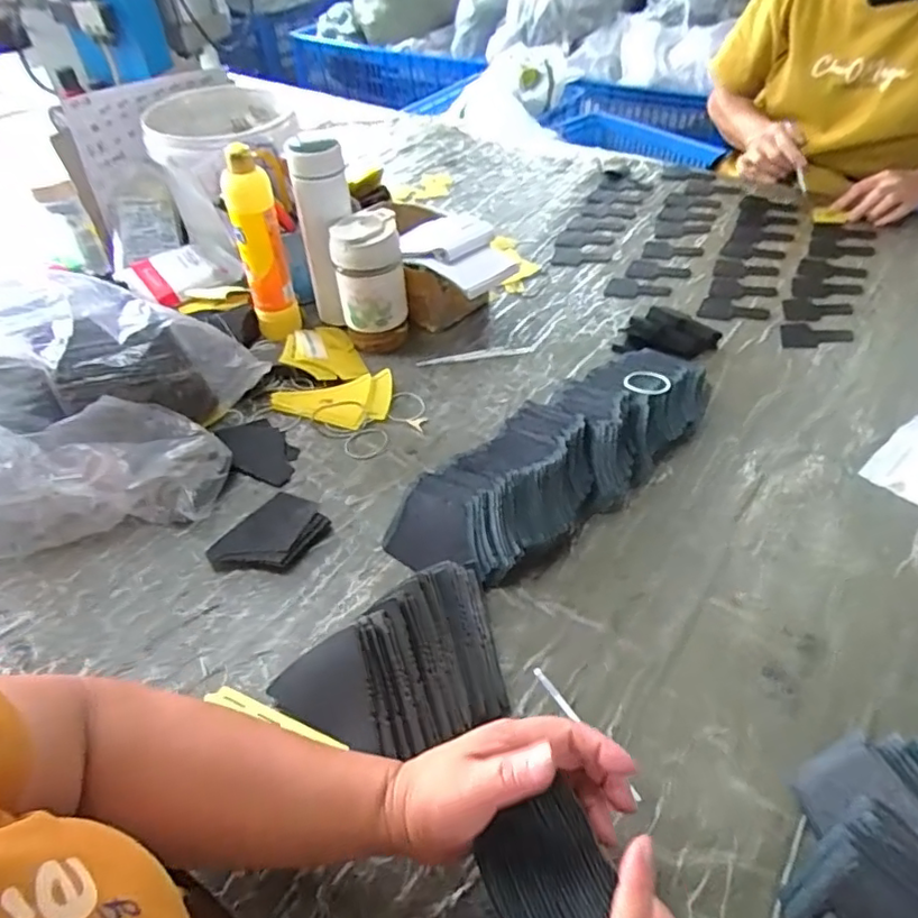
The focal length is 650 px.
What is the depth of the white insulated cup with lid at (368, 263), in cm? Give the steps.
Endpoints: (359, 211), (378, 334)
Real size ≈ 14.9 cm
Size in pixels = √((378 - 359)² + (334 - 211)²) = 124 px
Distance from the camera = focal length × real size / size in pixels = 650 × 14.9 / 124 = 78.1 cm
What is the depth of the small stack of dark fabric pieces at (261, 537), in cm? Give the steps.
Endpoints: (216, 572), (306, 499)
Real size ≈ 10.9 cm
Size in pixels = √((306 - 216)² + (572 - 499)²) = 116 px
Distance from the camera = focal length × real size / size in pixels = 650 × 10.9 / 116 = 61.1 cm
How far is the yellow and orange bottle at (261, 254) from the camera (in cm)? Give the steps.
Endpoints: (233, 142), (283, 341)
Real size ≈ 25.3 cm
Size in pixels = √((283 - 233)² + (341 - 142)²) = 205 px
Distance from the camera = focal length × real size / size in pixels = 650 × 25.3 / 205 = 80.2 cm
